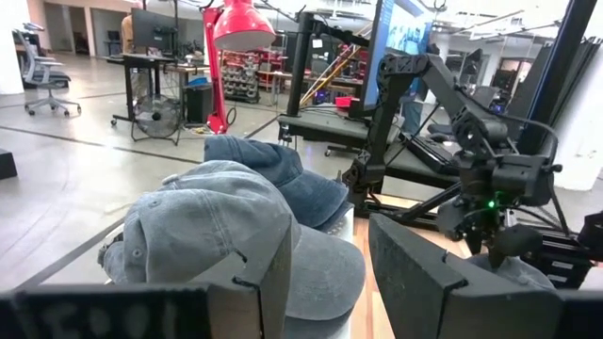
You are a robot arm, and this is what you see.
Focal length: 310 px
### is it lined up with the denim hat at pixel column 315, row 194 within 5.1cm or not
True or false?
False

### Tell the distance of the fingers tips to the grey hat at pixel column 191, row 220. (Unit: centimetres)
13.5cm from the fingertips.

### how far ahead along the gripper direction is the denim hat at pixel column 315, row 194
(Unit: centimetres)
25.2cm or so.

